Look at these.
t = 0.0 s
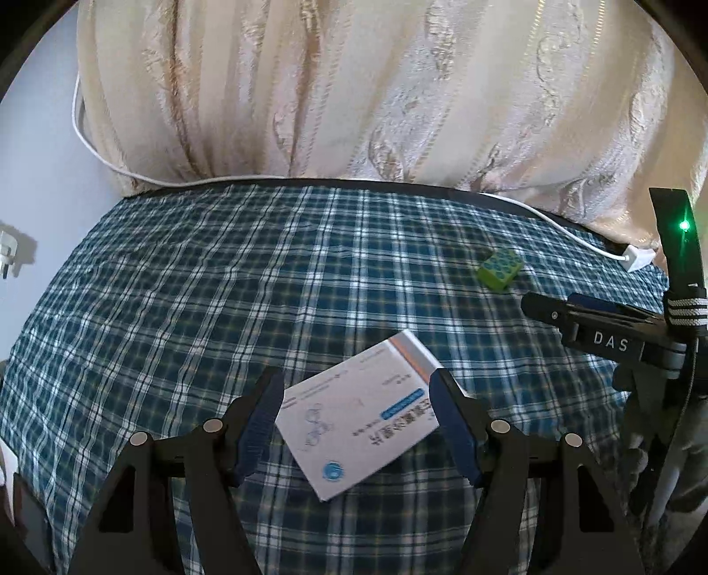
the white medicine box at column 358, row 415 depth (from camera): 5.2 inches
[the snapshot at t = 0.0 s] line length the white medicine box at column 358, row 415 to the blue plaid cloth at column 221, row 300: 5.7 inches
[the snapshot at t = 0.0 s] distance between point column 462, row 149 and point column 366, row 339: 12.1 inches
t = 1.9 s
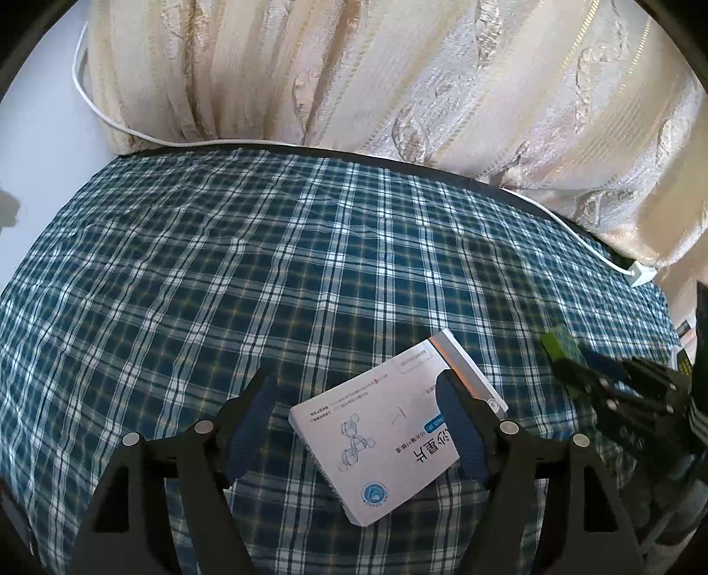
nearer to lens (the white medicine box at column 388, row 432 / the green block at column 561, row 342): the white medicine box
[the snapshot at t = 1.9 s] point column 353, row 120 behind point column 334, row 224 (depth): 2.6 inches
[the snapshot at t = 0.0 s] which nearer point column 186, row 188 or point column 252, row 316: point column 252, row 316
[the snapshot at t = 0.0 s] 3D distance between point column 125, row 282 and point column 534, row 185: 21.9 inches
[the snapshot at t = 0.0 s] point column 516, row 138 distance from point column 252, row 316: 15.8 inches
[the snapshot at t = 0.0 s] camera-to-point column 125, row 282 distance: 8.2 inches
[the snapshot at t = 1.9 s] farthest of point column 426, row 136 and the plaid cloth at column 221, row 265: point column 426, row 136
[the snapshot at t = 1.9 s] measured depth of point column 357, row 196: 10.3 inches
